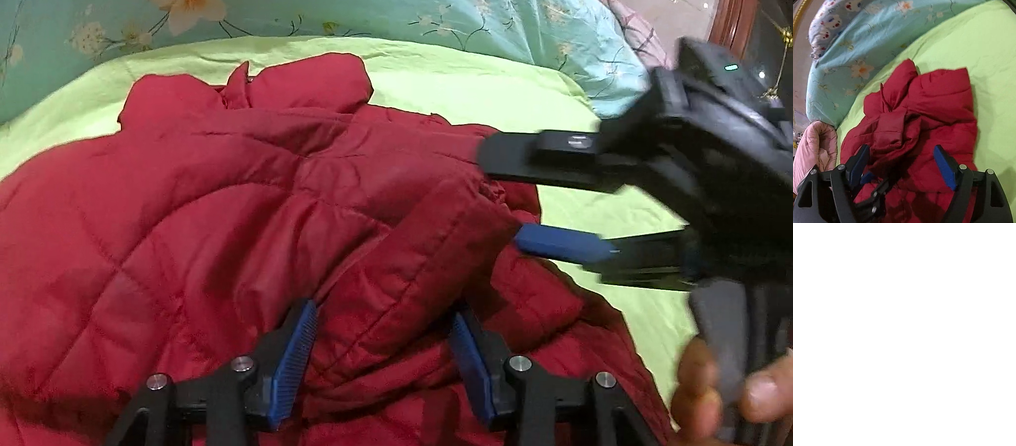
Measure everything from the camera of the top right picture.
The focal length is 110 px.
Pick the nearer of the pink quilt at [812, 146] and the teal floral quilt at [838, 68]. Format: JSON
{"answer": "teal floral quilt"}

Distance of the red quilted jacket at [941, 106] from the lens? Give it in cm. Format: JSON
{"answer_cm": 14.5}

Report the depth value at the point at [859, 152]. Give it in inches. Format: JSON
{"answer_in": 3.5}

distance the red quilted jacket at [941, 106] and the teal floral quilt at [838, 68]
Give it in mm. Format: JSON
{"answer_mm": 456}

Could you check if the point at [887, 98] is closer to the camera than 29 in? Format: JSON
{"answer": true}

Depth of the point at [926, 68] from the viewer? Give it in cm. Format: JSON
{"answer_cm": 28.8}

